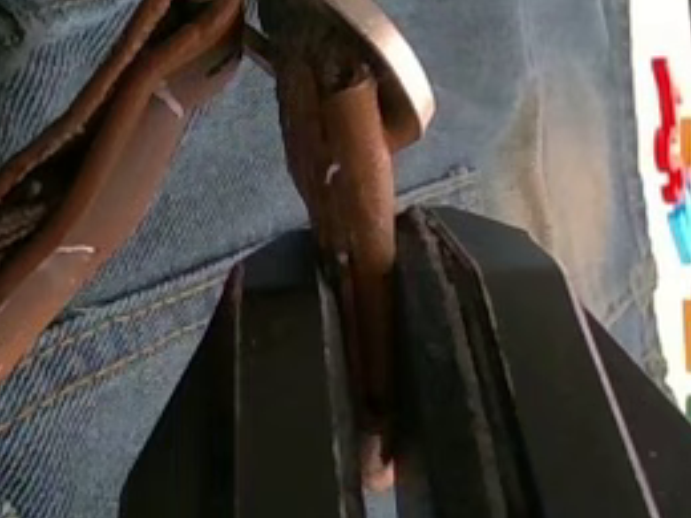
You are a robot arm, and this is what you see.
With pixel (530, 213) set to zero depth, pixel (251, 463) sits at -0.267 m.
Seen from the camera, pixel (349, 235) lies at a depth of 0.084 m.
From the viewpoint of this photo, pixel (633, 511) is 0.061 m away.
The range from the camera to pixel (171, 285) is 0.170 m.
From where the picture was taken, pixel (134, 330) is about 0.161 m away.
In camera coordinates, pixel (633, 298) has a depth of 0.482 m.
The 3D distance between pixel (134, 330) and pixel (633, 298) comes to 0.360 m.
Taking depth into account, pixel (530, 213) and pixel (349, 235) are 0.254 m apart.
